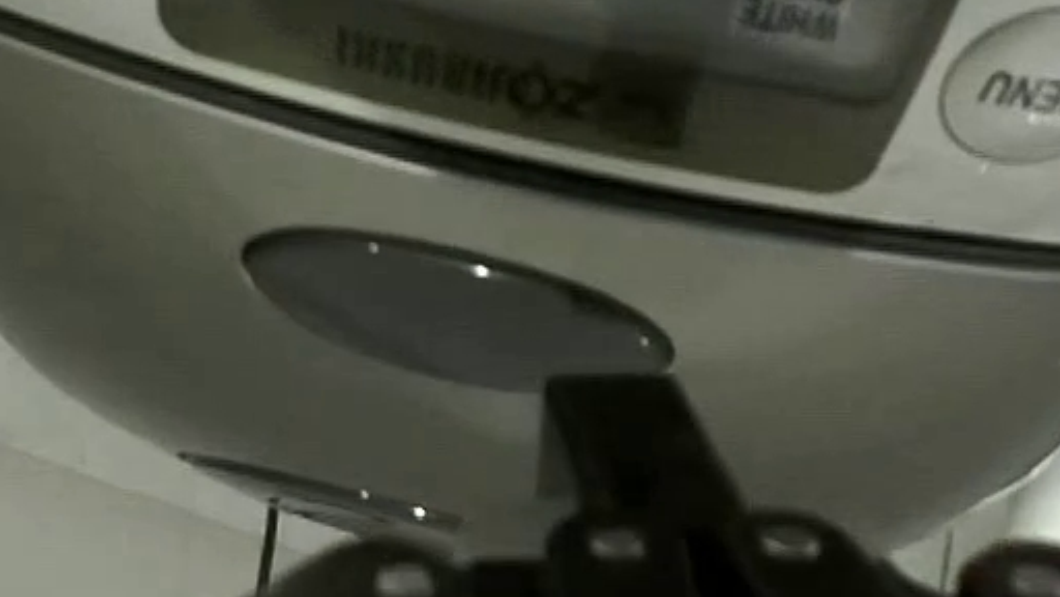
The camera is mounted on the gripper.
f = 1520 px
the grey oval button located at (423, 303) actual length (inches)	2.4
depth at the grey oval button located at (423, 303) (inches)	8.1
